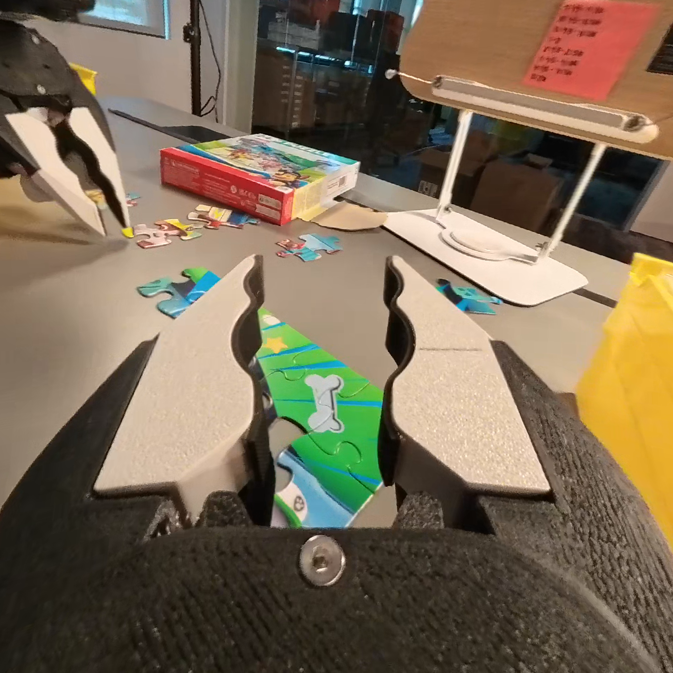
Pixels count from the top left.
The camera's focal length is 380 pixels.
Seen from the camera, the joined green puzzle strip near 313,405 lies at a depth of 9.0 inches.
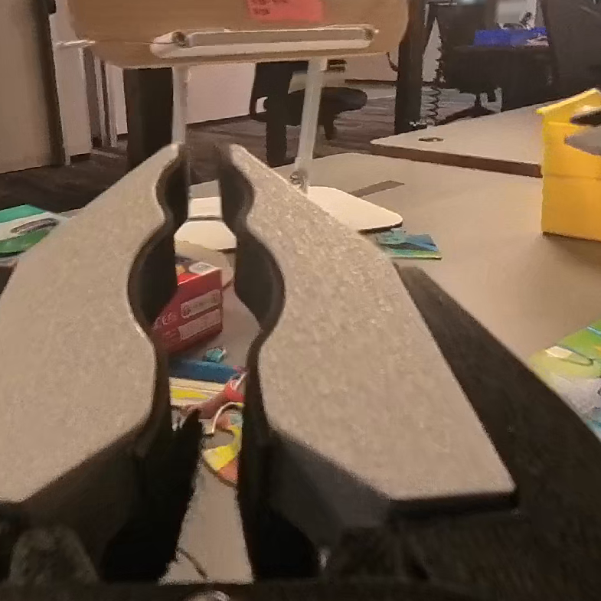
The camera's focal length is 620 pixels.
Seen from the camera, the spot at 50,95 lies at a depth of 155.3 inches.
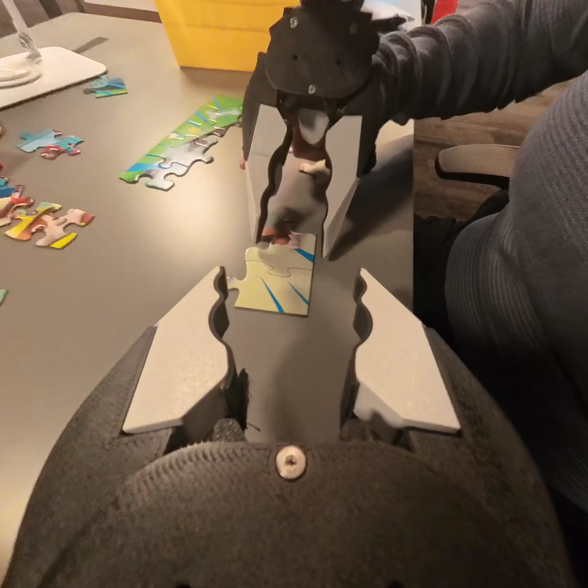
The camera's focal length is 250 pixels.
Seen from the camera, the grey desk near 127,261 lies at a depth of 8.3 inches.
